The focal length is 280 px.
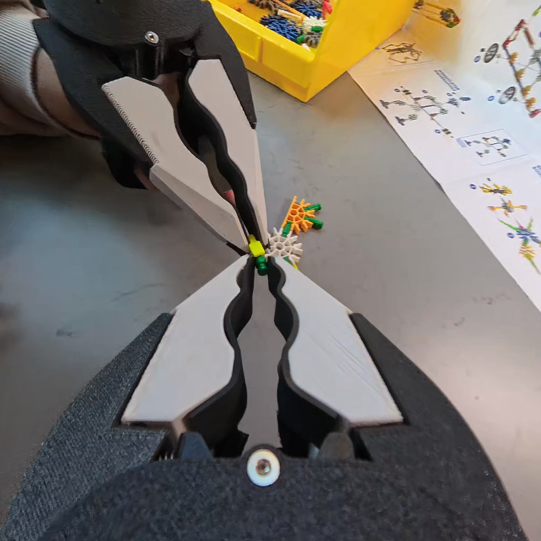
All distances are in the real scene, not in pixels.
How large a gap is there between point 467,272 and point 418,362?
102mm

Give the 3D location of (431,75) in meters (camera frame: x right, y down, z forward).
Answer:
(0.213, -0.257, 0.397)

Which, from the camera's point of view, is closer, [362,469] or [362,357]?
[362,469]

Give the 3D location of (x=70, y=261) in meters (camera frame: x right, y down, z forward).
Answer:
(-0.148, -0.006, 0.206)

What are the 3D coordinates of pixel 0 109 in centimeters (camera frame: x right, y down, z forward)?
(-19.8, -11.7, 20.9)

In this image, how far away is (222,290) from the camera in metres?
0.11

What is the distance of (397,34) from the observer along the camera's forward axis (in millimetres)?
438

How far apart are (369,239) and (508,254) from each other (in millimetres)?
132

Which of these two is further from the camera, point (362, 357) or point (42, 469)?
point (362, 357)

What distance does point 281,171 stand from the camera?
278mm

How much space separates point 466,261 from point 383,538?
270mm

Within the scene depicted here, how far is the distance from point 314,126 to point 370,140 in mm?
63

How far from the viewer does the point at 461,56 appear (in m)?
0.40

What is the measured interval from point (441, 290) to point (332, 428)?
0.22 metres

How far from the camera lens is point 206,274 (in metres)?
0.22

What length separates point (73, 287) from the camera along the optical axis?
19.6cm

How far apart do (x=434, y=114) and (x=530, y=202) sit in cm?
14.6

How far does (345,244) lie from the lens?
248 mm

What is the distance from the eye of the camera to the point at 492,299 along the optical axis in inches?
9.48

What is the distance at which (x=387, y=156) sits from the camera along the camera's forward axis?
30.9 centimetres
